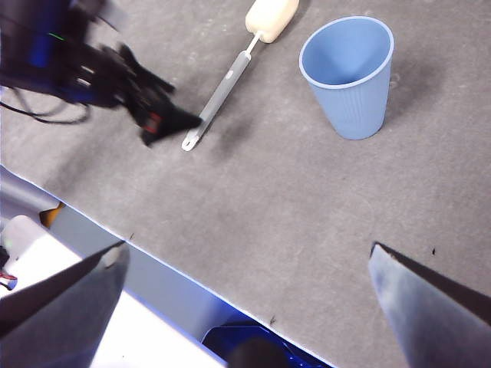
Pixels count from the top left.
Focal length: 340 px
Question: fingertips to the cup brush located at (231, 79) under 90 cm? Return a boolean.
Answer: true

